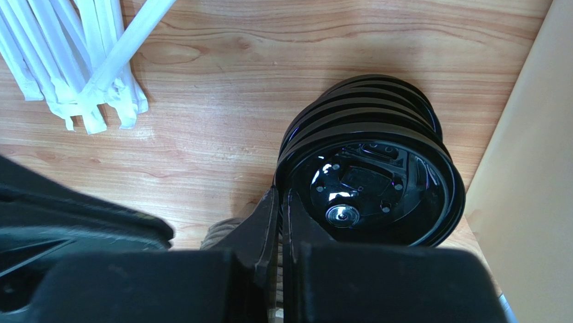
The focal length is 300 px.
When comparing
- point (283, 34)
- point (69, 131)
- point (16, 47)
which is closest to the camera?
point (283, 34)

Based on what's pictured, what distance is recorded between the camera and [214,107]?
0.743 ft

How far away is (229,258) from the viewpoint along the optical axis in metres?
0.038

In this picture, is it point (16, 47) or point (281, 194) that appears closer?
point (281, 194)

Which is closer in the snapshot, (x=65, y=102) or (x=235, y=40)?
(x=235, y=40)

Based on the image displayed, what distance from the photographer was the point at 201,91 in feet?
0.722

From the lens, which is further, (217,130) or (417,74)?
(217,130)

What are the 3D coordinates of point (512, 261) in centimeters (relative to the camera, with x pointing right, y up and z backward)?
(14.3, -6.3, -18.9)

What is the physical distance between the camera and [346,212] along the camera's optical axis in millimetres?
158

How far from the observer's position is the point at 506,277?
0.193 meters

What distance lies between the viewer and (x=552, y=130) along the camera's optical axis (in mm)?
162

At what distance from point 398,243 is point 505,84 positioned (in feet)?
0.432

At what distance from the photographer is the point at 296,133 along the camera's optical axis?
0.151 metres

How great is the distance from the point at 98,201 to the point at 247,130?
12.9 cm

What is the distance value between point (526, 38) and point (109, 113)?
29.8cm

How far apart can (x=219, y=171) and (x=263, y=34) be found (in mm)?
124

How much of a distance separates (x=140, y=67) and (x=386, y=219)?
0.645 feet

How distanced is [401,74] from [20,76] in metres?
0.282

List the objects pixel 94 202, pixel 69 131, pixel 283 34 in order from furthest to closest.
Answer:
pixel 69 131, pixel 283 34, pixel 94 202

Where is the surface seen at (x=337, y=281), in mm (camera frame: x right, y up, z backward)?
(5, -13, -32)

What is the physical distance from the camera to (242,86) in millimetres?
215

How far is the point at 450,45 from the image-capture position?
0.185 meters

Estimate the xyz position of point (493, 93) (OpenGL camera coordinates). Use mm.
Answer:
(138, 46, -199)
